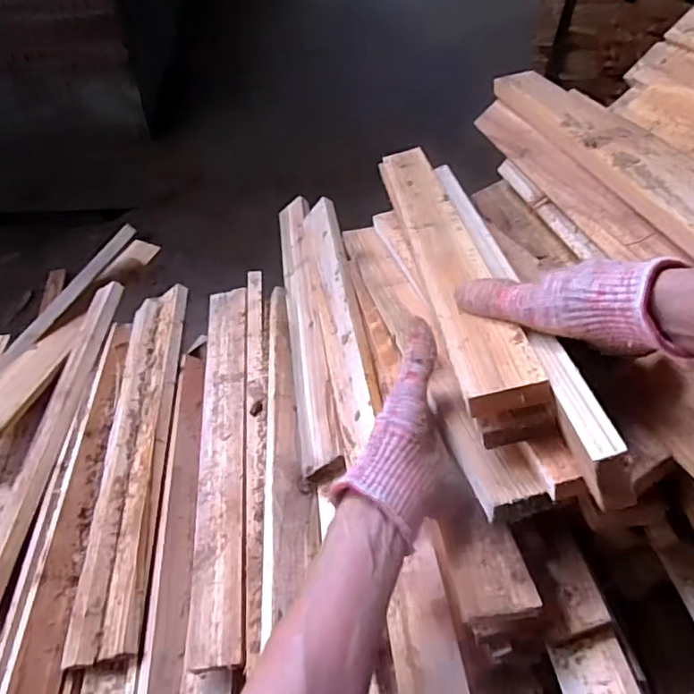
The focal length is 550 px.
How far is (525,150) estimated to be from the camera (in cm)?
64.8

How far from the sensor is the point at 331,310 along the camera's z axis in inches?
26.96

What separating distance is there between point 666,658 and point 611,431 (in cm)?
31.4

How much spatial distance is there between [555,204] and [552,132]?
0.093m

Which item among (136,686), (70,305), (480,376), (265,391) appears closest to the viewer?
(480,376)

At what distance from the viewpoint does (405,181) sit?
66.6 cm

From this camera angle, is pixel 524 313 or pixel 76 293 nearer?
pixel 524 313

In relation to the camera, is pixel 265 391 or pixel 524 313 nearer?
pixel 524 313

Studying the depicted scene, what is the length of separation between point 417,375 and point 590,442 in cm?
14.1

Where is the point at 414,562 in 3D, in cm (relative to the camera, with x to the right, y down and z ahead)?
(6.0, 19.0, 48.8)

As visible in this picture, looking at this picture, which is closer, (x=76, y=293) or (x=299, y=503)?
(x=299, y=503)

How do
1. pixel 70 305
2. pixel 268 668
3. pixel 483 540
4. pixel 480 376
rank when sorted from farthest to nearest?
pixel 70 305, pixel 483 540, pixel 480 376, pixel 268 668

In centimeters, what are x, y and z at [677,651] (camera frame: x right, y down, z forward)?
(28.8, 26.5, 48.2)

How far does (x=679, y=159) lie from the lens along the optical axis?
49.9 cm

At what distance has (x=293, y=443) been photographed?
0.612m

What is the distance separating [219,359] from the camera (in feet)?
2.443

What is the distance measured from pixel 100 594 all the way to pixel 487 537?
0.429 m

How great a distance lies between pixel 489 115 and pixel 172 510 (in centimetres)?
64.6

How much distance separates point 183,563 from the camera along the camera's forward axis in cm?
62.2

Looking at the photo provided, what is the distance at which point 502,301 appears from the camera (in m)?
0.387

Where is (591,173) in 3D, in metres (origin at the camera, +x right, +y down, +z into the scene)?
(0.239, -0.169, 0.542)

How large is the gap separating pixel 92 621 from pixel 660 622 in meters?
0.556

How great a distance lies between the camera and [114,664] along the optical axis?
578 millimetres
